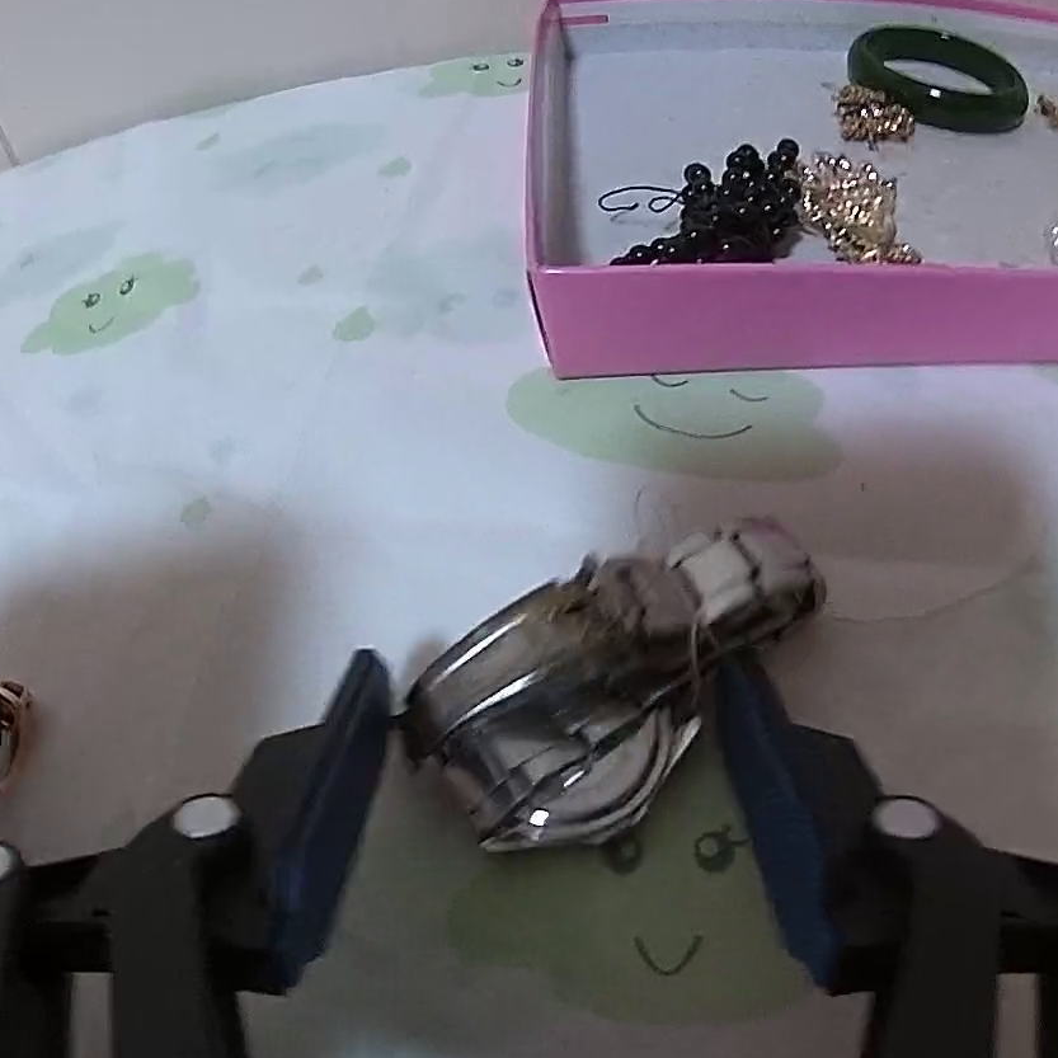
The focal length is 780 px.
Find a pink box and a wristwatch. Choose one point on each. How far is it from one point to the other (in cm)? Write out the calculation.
Pink box: at (644, 83), depth ≈ 25.7 cm
Wristwatch: at (559, 714), depth ≈ 10.9 cm
Offset in the image plane ≈ 18.1 cm
Depth offset = 25.7 − 10.9 = 14.8 cm
Total distance = √(offset in the image plane² + depth offset²) = √(18.1² + 14.8²) = 23.4 cm
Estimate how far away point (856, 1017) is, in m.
0.089
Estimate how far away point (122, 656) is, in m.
0.140
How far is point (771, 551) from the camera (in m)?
0.123
